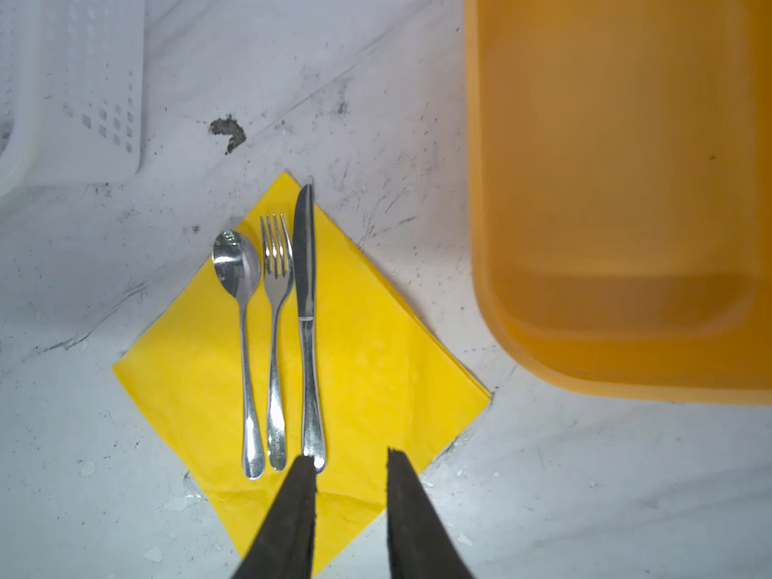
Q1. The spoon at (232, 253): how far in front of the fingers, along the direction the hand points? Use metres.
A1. 0.156 metres

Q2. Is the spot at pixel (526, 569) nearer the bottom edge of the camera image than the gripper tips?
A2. yes

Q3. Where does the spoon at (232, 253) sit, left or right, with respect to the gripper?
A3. left

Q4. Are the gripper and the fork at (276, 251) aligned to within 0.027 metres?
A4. no

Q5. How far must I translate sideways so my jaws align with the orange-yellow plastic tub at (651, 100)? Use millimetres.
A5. right: 177 millimetres

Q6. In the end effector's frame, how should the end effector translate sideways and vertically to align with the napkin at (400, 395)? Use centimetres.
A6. right: 3.7 centimetres, down: 7.5 centimetres

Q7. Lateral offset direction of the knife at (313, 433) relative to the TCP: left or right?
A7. left

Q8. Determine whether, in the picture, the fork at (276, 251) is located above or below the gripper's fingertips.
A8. above

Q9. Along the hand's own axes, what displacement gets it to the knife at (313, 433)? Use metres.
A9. left: 0.020 metres, down: 0.106 metres, forward: 0.100 metres

